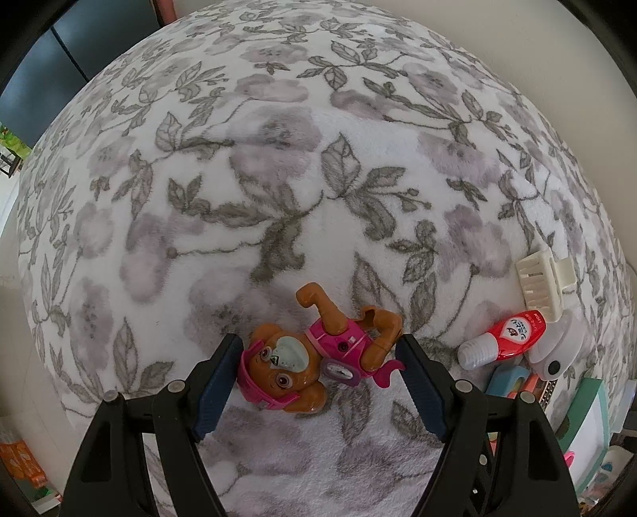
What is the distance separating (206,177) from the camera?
5.68 inches

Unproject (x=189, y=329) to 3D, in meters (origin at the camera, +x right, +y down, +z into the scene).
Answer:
(-0.075, 0.033, 0.127)

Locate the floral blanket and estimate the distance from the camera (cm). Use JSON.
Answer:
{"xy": [258, 167], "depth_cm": 14.6}

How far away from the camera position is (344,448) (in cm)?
11.8

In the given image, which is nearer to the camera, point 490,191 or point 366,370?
point 366,370

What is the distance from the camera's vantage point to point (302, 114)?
0.145m

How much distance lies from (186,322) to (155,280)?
36 millimetres

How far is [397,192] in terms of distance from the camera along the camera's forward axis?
14.7cm

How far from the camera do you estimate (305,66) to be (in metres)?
0.172

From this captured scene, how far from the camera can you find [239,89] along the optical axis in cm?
16.3

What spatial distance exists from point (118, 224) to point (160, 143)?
0.075m

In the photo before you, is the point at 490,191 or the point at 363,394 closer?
the point at 363,394

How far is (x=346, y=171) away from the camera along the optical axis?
14.8 centimetres

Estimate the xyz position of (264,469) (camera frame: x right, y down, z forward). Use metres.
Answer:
(-0.033, 0.122, 0.113)

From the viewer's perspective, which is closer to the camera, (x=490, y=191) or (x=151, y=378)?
(x=151, y=378)

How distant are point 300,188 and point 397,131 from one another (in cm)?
7.9

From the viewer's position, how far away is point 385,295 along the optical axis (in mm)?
135

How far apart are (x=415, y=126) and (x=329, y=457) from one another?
0.244 metres
